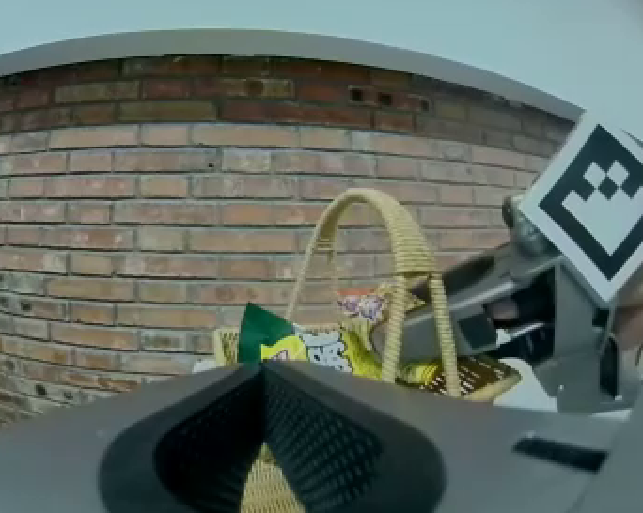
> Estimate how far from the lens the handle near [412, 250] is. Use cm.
14.9 centimetres
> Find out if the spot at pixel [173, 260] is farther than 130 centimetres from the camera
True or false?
False
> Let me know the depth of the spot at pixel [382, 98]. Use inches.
25.7 inches
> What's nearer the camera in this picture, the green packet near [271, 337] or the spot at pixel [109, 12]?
The green packet near [271, 337]
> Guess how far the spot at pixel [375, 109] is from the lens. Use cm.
65.0 centimetres
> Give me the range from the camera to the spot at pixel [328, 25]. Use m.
0.454 metres
